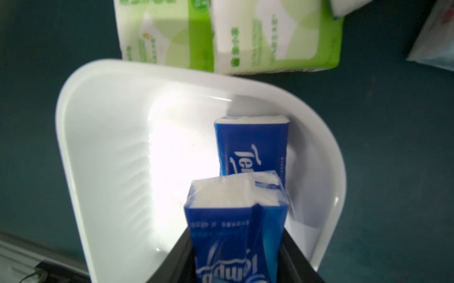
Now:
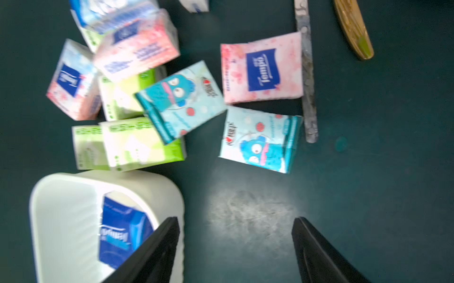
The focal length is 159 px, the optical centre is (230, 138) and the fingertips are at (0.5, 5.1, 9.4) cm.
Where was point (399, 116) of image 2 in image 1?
out of view
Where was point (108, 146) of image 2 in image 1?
[219, 8]
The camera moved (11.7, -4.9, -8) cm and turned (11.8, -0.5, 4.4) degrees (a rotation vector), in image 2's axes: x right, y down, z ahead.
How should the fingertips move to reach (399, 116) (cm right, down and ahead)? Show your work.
Same point in image 1: out of view, so can't triangulate
Estimated depth ~ 15.7 cm
Right of the camera ~ 16.8 cm
Down from the camera ~ -2.0 cm
Offset = (right, down, depth) - fingertips = (16.8, -2.0, 15.7) - (0.5, 5.1, 9.4) = (16.3, -7.1, 6.3) cm
If I closed now, would that point be between the fingertips? no
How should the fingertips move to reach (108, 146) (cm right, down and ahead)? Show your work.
Same point in image 1: (219, 8)
Lens distortion: small
Corrected for the turn = (219, 8) rotated by (-11.8, 0.5, -4.4) degrees = (214, 56)
Parallax in x = 214 - 108 = 106 px
Pixels from centre = 214 - 230 = -16 px
Depth = (focal length * move right - pixels from centre * move ahead) / parallax = (159 * 11.7 - (-16) * (-8)) / 106 = (1860.3 - 128) / 106 = 1732.3 / 106 = 16.3 cm
Right of the camera = (x - centre x) * depth / focal length = (108 - 230) * 16.3 / 159 = -12.5 cm
Down from the camera = (y - centre y) * depth / focal length = (146 - 138) * 16.3 / 159 = 0.8 cm
Offset = (right, down, depth) - fingertips = (-12.5, 0.8, 16.3) - (0.5, 5.1, 9.4) = (-13.0, -4.3, 6.9) cm
If I closed now, would that point be between the fingertips? no
